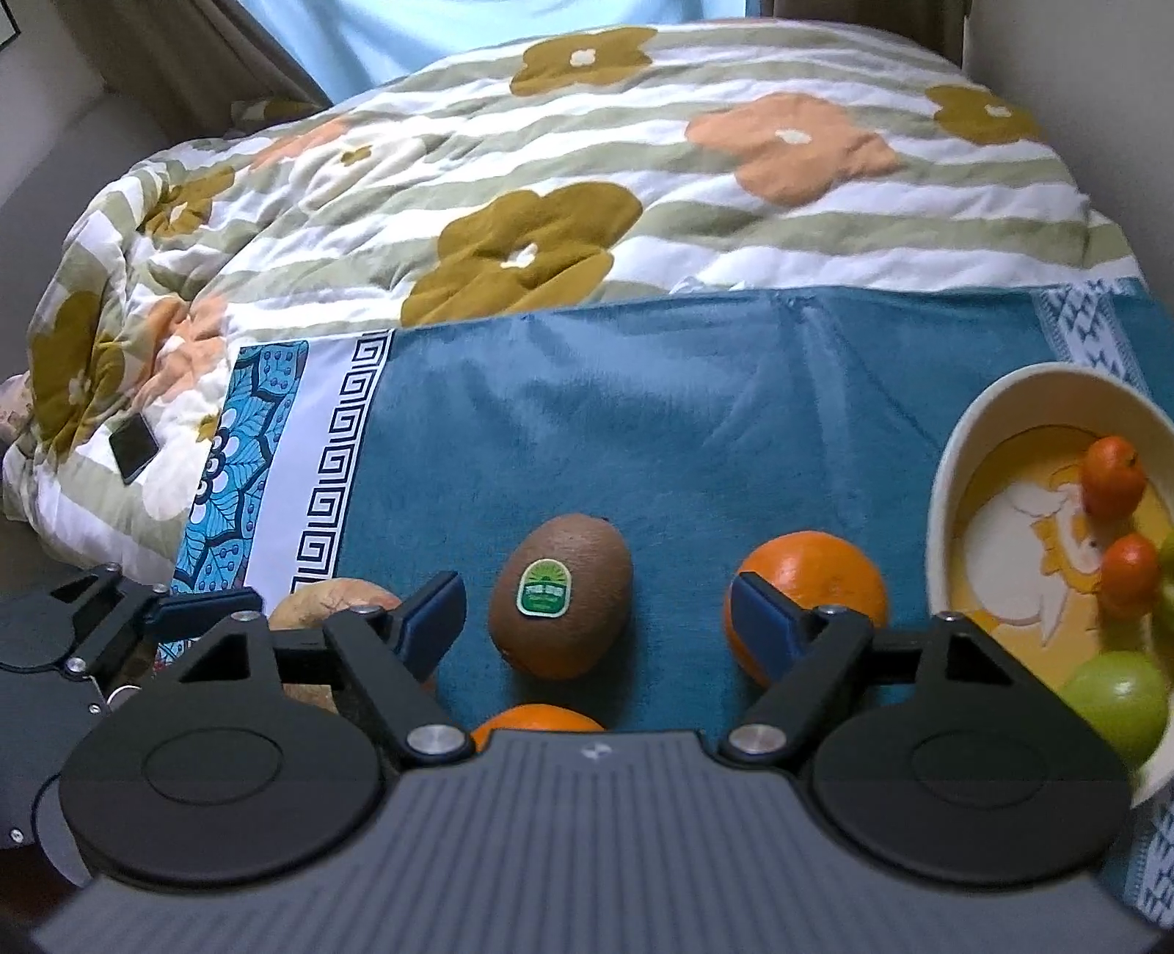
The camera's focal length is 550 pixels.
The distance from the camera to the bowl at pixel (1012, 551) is 18.6 centimeters.
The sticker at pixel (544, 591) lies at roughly 18.9 centimeters from the camera.
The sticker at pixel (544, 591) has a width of 1.8 centimeters.
